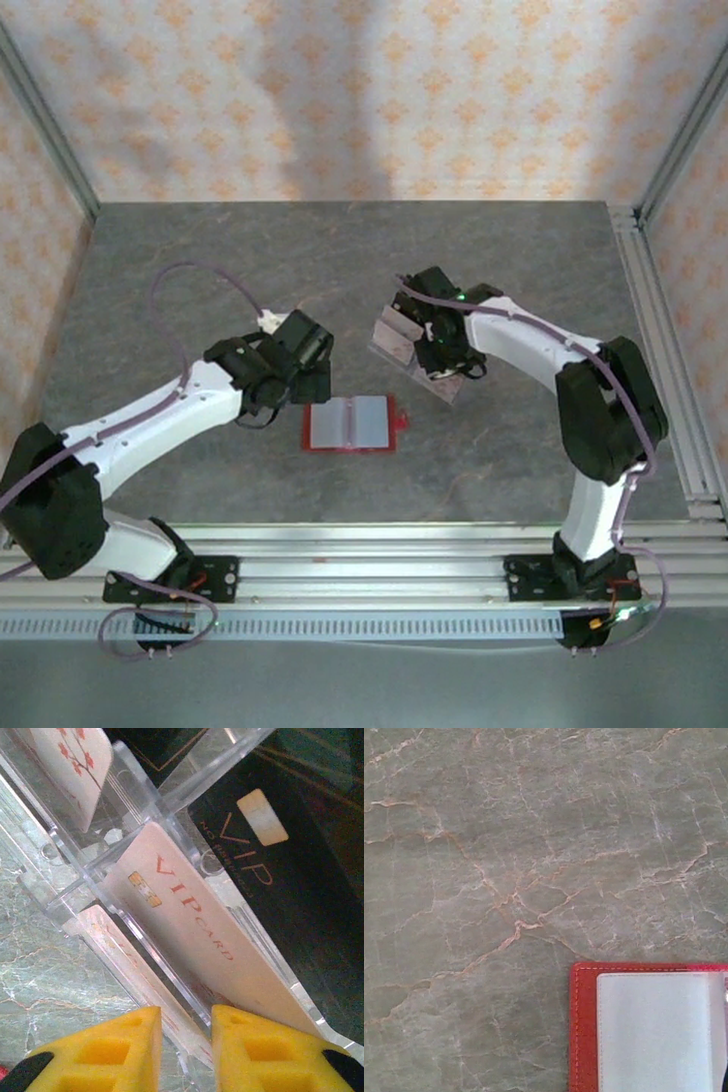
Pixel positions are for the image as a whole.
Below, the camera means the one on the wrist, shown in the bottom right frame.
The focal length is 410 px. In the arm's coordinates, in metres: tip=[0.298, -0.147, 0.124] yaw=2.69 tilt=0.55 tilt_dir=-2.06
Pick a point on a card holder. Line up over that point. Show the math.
Card holder: at (584, 1068)
Going straight down, the gripper lands at: (531, 1015)
Error right in the image ≈ 0.027 m
Error up in the image ≈ -0.027 m
Image right, in the arm's axes = (cos(yaw), sin(yaw)) = (cos(2.69), sin(2.69)) = (-0.900, 0.436)
Image up, in the arm's axes = (-sin(yaw), cos(yaw)) = (-0.436, -0.900)
Move = error right × image right + error up × image up = 0.027 × (-0.900, 0.436) + (-0.027) × (-0.436, -0.900) = (-0.013, 0.036) m
Goal = tip + move = (0.298, -0.147) + (-0.013, 0.036) = (0.285, -0.111) m
Length of the move = √((-0.013)² + 0.036²) = 0.038 m
Already lined up (within 0.02 m)? 0.038 ≥ 0.02, so no
